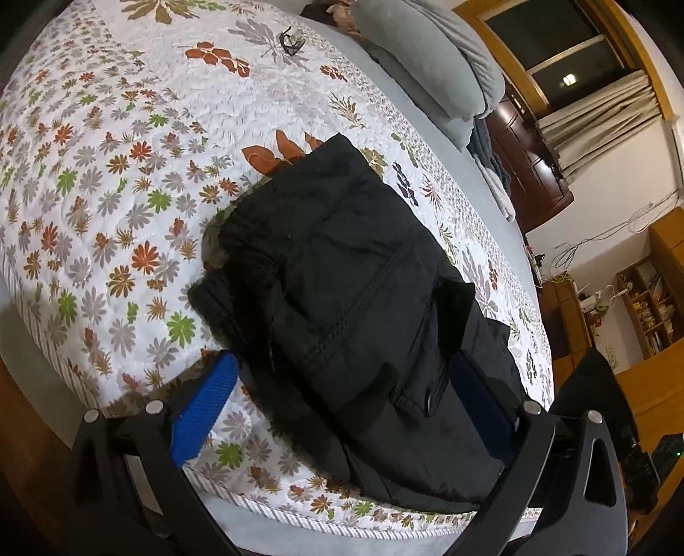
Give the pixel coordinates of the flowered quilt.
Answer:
[107, 192]

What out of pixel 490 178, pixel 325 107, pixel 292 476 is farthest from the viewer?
pixel 490 178

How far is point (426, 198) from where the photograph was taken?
470 millimetres

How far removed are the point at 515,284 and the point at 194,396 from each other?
3.078 ft

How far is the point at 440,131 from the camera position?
954mm

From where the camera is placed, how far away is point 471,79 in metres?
0.74

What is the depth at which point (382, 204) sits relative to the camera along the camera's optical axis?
0.18 meters

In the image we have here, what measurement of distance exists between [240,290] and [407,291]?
3.91 inches

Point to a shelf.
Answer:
(645, 308)

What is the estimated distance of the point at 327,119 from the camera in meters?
0.29

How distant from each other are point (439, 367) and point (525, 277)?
1.11 metres

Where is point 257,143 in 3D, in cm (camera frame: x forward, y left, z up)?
(17.9, 6.8, 10.7)

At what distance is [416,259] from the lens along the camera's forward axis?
0.18 meters

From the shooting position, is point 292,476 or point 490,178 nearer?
point 292,476

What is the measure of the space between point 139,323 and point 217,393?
49mm

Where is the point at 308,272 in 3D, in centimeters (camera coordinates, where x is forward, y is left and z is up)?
(11.5, 1.6, 0.3)

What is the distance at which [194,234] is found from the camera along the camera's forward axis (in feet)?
0.39

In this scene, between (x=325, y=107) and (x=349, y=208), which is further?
(x=325, y=107)

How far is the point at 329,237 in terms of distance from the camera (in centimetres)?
13.5
